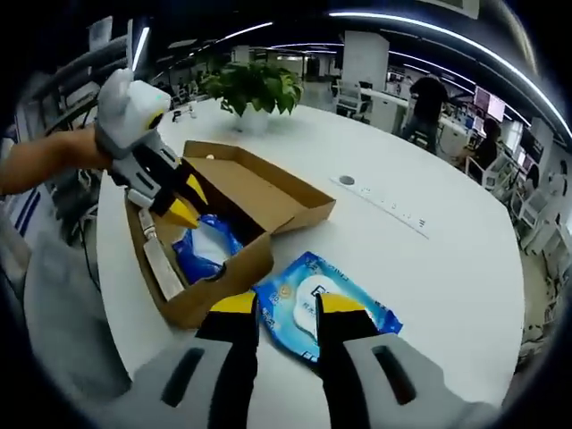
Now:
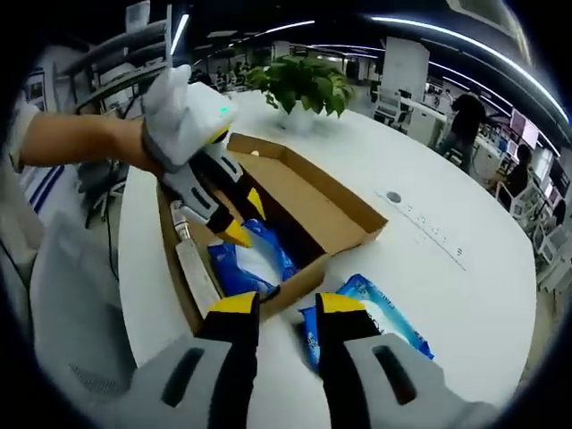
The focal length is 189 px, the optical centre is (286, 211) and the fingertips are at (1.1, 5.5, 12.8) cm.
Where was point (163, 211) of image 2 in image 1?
[131, 218]
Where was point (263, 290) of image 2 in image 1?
[216, 272]
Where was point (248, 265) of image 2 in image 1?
[204, 253]
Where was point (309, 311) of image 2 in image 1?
[262, 288]
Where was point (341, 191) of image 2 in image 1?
[283, 175]
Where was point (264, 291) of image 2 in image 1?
[216, 273]
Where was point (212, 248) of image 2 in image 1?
[175, 244]
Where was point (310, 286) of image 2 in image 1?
[256, 264]
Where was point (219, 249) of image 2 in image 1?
[180, 244]
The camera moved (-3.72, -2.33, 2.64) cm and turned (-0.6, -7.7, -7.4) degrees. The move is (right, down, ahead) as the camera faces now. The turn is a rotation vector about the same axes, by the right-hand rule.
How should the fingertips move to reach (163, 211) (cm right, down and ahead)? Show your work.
Match in image 1: (131, 218)
Lens distortion: too large to triangulate
Depth by eye ≈ 25.1 cm
Right of the camera ≈ -19.4 cm
Down from the camera ≈ 0.0 cm
From the fingertips = (right, down, depth) - fingertips = (-19.4, 0.0, 25.1) - (1.1, 5.5, 12.8) = (-20.5, -5.5, 12.3) cm
Between the fingers? no
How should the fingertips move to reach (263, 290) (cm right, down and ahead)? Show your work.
Match in image 1: (216, 272)
Lens distortion: small
Without the rotation = (216, 272) rotated by (0.6, 7.7, 7.4) degrees = (237, 260)
Parallax in y = 260 - 290 = -30 px
Pixels from centre = 260 - 211 = 49 px
Depth = (focal length · move down - pixels from centre · move ahead) / parallax = (189 · (-2.33) - 49 · 2.64) / (-30) = (-440.37 - 129.36) / (-30) = -569.73 / (-30) = 19.0 cm
Right of the camera ≈ -2.5 cm
Down from the camera ≈ 8.6 cm
From the fingertips = (right, down, depth) - fingertips = (-2.5, 8.6, 19.0) - (1.1, 5.5, 12.8) = (-3.6, 3.1, 6.2) cm
Between the fingers? no
